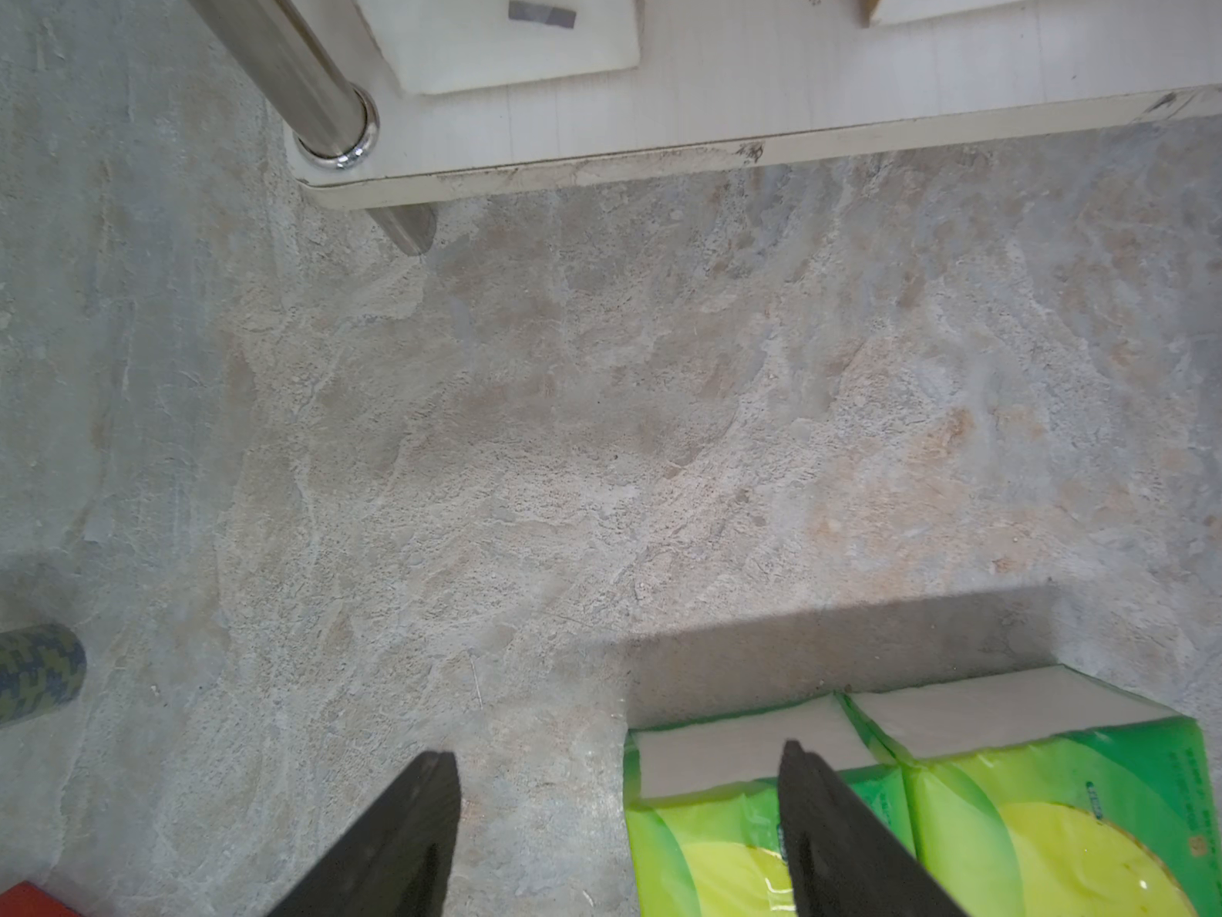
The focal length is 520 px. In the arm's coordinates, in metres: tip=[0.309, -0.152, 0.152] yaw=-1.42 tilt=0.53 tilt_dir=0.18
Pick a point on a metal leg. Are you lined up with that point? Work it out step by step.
Metal leg: pixel (258, 25)
Going straight down, the gripper lands at: (627, 616)
Gap right in the image ≈ -0.094 m
Gap up in the image ≈ 0.165 m
Image right, in the arm's axes = (cos(yaw), sin(yaw)) = (cos(-1.42), sin(-1.42)) = (0.150, -0.989)
Image up, in the arm's axes = (-sin(yaw), cos(yaw)) = (0.989, 0.150)
Move = gap right × image right + gap up × image up = -0.094 × (0.150, -0.989) + 0.165 × (0.989, 0.150) = (0.149, 0.118) m
Target = tip + move = (0.309, -0.152) + (0.149, 0.118) = (0.458, -0.034) m
Length of the move = √(0.149² + 0.118²) = 0.190 m
Lined up (within 0.02 m)? 0.190 ≥ 0.02, so no
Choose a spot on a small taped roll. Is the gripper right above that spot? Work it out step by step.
Small taped roll: pixel (37, 668)
Going straight down, the gripper lands at: (627, 616)
Gap right in the image ≈ -0.259 m
Gap up in the image ≈ -0.017 m
Image right, in the arm's axes = (cos(yaw), sin(yaw)) = (cos(-1.42), sin(-1.42)) = (0.150, -0.989)
Image up, in the arm's axes = (-sin(yaw), cos(yaw)) = (0.989, 0.150)
Move = gap right × image right + gap up × image up = -0.259 × (0.150, -0.989) + (-0.017) × (0.989, 0.150) = (-0.056, 0.254) m
Target = tip + move = (0.309, -0.152) + (-0.056, 0.254) = (0.253, 0.102) m
Length of the move = √((-0.056)² + 0.254²) = 0.260 m
Lined up (within 0.02 m)? 0.260 ≥ 0.02, so no
